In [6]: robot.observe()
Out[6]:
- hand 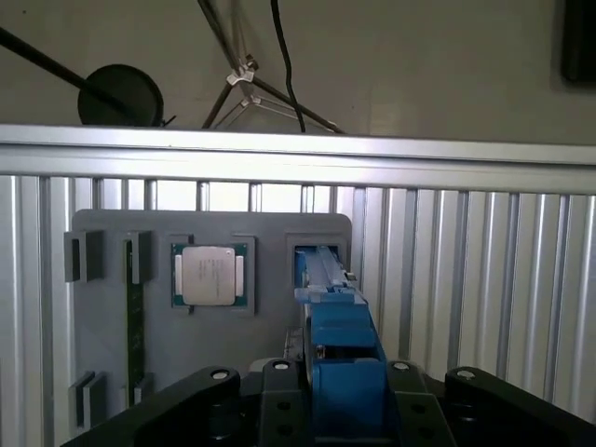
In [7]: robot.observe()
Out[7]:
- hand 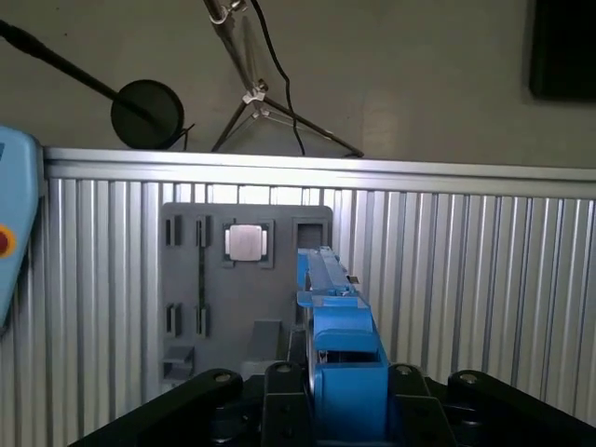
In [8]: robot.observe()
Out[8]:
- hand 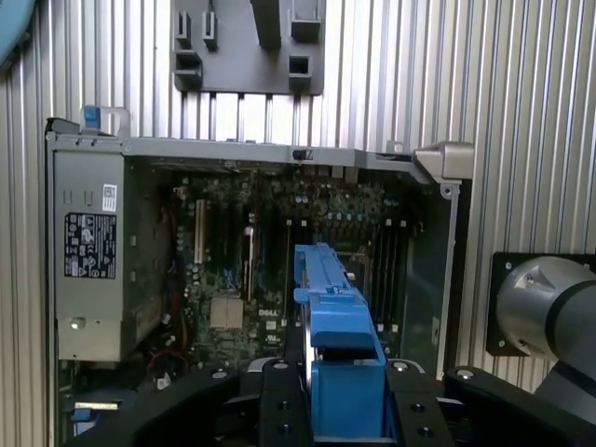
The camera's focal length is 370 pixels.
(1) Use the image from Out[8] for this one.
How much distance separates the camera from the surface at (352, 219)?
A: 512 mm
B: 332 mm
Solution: A
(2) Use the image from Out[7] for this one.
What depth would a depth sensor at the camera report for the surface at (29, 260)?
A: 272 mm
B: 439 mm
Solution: B
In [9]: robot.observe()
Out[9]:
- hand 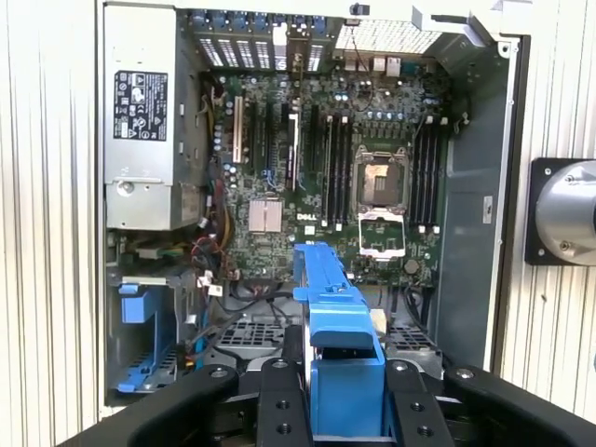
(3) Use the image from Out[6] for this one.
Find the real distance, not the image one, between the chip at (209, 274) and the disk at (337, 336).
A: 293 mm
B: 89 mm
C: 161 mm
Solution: C
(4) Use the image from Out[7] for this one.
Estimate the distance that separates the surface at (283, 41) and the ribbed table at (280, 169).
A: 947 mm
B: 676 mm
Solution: A
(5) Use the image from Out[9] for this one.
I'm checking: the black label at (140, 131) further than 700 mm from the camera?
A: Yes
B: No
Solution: B
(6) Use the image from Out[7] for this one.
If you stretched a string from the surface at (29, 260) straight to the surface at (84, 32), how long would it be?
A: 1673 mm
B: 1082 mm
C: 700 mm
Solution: B
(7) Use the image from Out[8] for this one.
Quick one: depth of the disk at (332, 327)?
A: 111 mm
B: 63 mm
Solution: A
